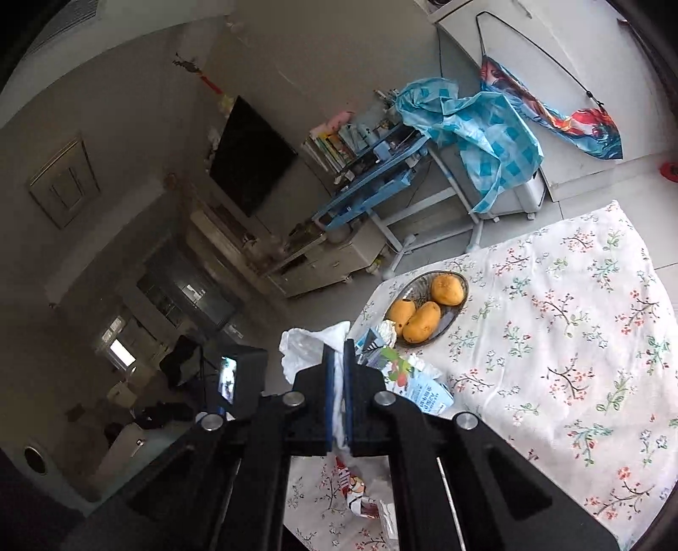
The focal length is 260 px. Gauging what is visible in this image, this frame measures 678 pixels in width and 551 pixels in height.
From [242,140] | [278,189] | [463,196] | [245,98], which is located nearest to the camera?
[463,196]

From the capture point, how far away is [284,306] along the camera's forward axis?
113.13 inches

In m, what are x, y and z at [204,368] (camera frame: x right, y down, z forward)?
(-1.444, 0.899, 2.436)

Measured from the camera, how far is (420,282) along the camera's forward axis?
1.433 feet

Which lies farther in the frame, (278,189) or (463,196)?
(278,189)

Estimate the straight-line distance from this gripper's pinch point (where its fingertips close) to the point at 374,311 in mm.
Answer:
379

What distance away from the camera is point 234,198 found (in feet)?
8.45

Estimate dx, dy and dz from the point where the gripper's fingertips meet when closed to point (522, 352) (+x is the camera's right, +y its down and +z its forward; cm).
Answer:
(19.3, 3.5, 9.0)

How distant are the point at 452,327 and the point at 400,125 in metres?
1.21

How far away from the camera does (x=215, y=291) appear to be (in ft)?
14.33

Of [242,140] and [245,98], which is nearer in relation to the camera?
[245,98]

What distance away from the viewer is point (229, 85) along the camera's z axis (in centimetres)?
149.6

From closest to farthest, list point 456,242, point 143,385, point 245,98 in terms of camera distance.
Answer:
point 456,242 → point 245,98 → point 143,385

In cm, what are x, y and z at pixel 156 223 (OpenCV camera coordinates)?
(-283.0, -94.9, 325.0)

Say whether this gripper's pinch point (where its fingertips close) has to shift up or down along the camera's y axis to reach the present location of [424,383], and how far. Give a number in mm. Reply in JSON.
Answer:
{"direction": "down", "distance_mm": 54}

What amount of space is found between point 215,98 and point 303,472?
251.8 cm

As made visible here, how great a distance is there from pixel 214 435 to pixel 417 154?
1.15 m

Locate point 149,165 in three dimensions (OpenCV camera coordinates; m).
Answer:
(-2.195, -1.388, 2.197)

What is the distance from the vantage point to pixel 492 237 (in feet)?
3.57

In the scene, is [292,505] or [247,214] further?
[247,214]

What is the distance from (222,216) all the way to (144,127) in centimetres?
167.4

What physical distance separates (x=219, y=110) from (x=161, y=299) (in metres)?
3.47

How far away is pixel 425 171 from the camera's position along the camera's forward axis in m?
1.33

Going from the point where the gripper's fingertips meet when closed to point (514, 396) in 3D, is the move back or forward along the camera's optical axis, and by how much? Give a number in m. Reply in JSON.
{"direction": "forward", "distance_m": 0.062}

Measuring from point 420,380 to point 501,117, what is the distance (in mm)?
1046

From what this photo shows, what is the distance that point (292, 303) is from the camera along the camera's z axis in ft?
9.04

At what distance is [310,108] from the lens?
4.657ft
